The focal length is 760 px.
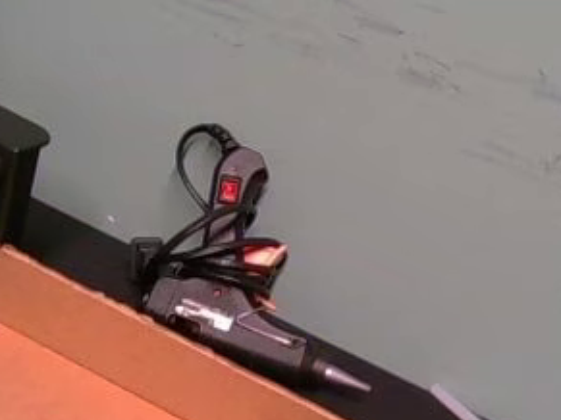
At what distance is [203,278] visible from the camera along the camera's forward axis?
390 millimetres

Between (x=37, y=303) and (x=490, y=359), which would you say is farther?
(x=490, y=359)

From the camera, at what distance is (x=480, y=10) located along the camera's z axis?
0.356 m

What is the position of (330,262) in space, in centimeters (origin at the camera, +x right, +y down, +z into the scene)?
(2.8, 3.0, 42.2)

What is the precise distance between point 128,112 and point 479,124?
0.199 meters

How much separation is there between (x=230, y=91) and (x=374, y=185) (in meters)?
0.093

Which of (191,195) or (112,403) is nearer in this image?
(112,403)

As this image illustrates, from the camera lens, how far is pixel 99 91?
45.0 cm

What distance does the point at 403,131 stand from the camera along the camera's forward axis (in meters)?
0.385

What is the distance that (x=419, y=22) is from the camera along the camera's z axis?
0.368 m

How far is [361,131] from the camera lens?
39.4cm

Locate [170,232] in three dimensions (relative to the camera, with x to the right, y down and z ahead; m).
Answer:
(-0.064, 0.014, 0.458)

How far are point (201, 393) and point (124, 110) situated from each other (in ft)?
0.606

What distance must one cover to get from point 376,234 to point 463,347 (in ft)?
0.259

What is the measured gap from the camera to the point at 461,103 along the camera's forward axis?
1.215ft

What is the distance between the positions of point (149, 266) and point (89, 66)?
12.8cm

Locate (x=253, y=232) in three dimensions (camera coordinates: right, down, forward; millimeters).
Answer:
(-15, 13, 434)

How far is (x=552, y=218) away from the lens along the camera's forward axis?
14.51 inches

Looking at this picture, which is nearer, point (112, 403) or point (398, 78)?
point (112, 403)

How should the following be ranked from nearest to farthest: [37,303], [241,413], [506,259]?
[241,413] → [37,303] → [506,259]

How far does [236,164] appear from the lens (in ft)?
1.317

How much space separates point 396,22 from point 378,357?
18.3 centimetres

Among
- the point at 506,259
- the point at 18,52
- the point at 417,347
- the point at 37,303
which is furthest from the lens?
the point at 18,52
